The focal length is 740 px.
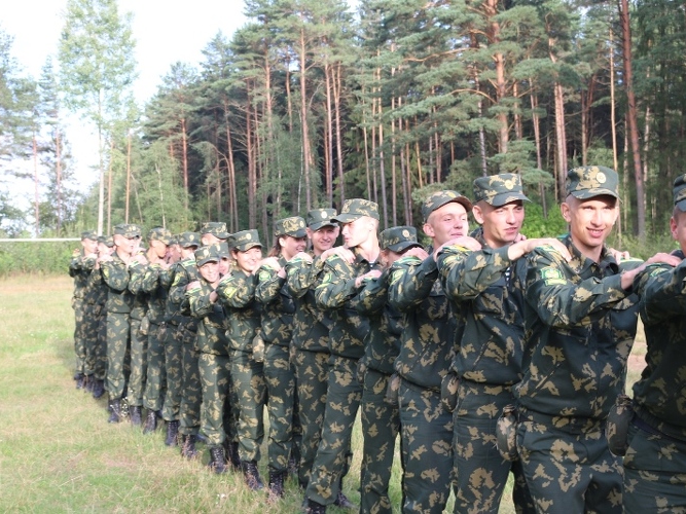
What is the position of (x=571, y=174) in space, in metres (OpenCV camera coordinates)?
(1.02, -0.37, 3.35)

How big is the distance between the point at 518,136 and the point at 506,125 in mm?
5653

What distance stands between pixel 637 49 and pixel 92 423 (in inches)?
922

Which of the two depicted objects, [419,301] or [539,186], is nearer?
[419,301]

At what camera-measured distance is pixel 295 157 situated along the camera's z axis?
1690 inches

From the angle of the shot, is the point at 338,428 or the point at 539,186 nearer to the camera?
the point at 338,428

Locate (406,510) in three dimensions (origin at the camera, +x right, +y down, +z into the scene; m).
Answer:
(0.36, 1.44, 4.22)

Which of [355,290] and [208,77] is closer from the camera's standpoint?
[355,290]

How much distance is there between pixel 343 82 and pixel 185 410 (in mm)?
37666

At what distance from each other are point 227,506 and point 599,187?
390 centimetres

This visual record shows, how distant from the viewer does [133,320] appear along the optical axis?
373 inches

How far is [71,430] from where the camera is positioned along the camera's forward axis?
853cm

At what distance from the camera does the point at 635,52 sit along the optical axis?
26.8 metres

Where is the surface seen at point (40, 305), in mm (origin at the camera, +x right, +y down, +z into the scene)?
(-8866, 1432, 21670)

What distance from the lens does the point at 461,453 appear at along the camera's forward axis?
375cm

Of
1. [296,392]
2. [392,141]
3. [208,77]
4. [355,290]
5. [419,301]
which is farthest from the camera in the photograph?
[208,77]

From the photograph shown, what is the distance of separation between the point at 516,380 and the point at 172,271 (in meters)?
5.16

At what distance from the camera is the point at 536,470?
3.27 metres

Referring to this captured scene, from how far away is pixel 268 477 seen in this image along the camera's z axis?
21.2 feet

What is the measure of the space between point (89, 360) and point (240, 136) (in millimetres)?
40613

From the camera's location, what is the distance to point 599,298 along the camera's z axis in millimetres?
2719

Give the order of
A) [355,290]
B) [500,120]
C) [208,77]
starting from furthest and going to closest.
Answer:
[208,77]
[500,120]
[355,290]

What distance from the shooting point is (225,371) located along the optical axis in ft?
23.6
